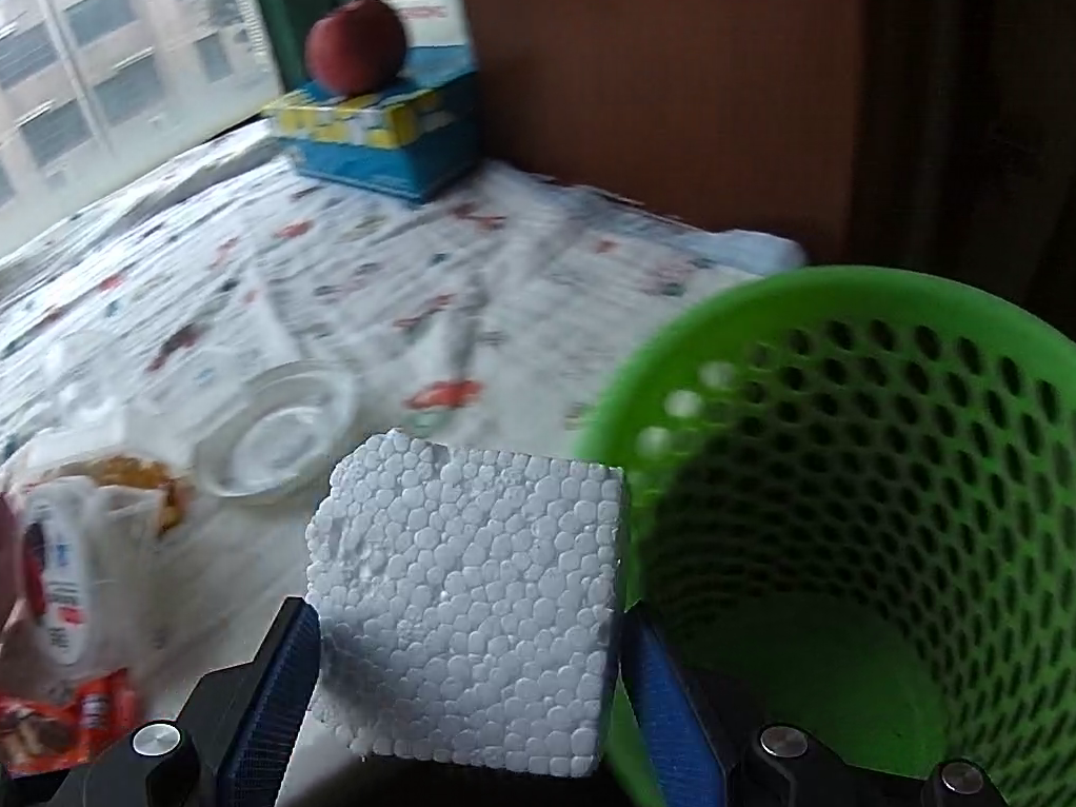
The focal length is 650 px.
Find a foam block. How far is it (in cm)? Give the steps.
Location: (461, 577)
Opposite edges: (444, 760), (477, 451)
Size in pixels = √((477 − 444)² + (760 − 451)²) = 311 px
True size ≈ 5.8 cm
Depth = focal length × true size / size in pixels = 650 × 5.8 / 311 = 12.1 cm
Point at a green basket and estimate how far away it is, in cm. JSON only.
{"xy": [905, 515], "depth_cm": 30.8}
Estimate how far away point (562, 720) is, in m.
0.11
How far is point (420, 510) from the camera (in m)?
0.12
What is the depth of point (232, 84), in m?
0.75
